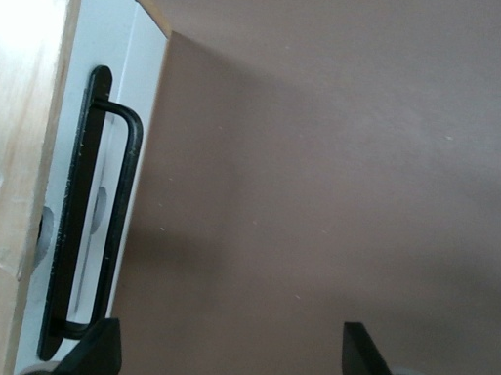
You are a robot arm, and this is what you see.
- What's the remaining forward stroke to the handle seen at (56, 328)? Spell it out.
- eight centimetres
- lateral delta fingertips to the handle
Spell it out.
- twelve centimetres left
